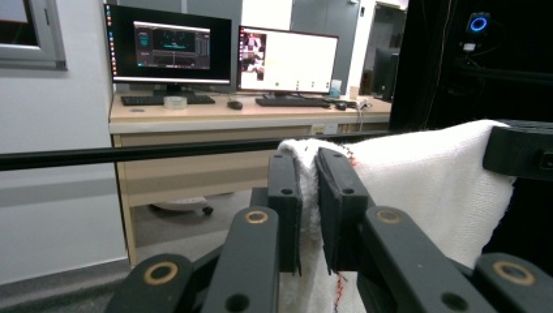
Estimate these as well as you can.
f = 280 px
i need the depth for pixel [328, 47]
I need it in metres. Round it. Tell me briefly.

In camera coordinates, pixel [328, 47] has a depth of 1.74 m.

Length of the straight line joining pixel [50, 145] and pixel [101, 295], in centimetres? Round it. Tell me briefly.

A straight line from pixel [50, 145] to pixel [101, 295] would be 66 cm long.

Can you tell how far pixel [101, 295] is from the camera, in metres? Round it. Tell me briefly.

The z-distance from the camera to pixel [101, 295] is 1.19 m.

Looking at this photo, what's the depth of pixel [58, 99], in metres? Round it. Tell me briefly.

The z-distance from the camera to pixel [58, 99] is 0.97 m.

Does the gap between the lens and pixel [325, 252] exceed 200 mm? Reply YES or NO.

NO.

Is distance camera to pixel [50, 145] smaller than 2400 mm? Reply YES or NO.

YES.

